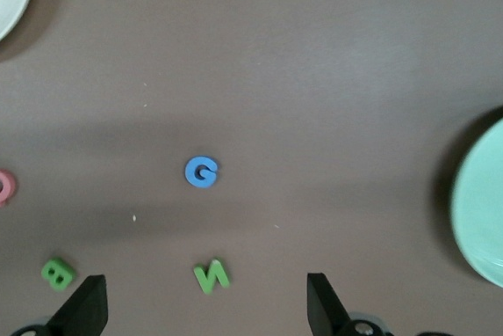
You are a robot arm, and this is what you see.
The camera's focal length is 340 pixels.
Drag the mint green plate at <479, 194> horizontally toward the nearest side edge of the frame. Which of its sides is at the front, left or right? right
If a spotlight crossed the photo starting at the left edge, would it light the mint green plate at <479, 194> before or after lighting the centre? after
